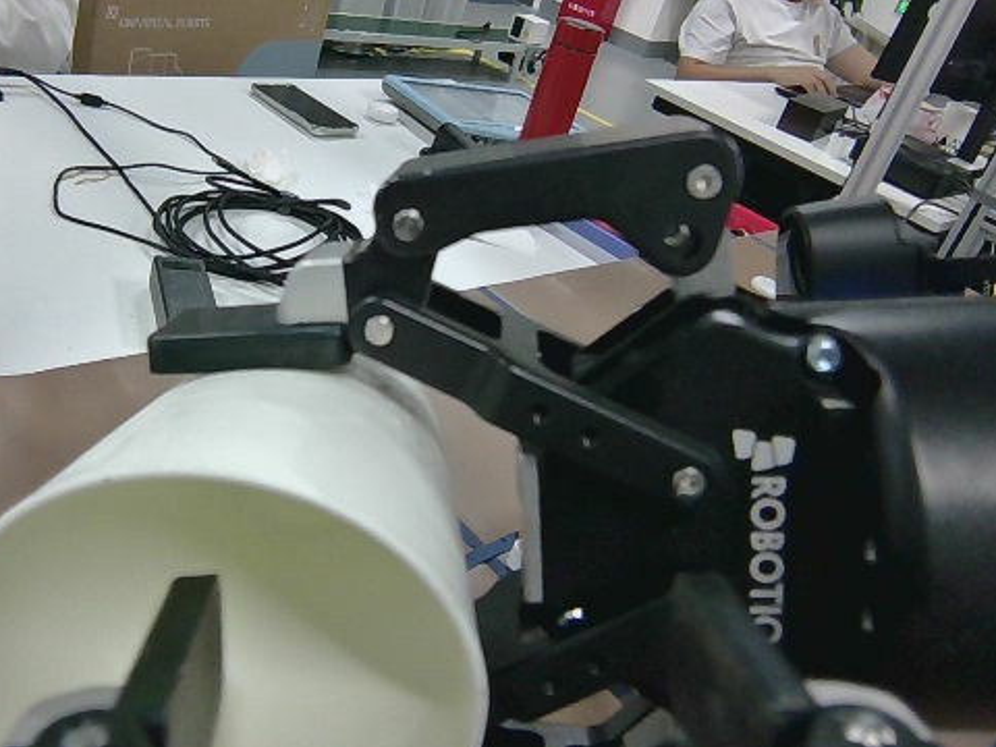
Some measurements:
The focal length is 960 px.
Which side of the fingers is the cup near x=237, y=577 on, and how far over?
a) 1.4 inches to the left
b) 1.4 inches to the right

a)

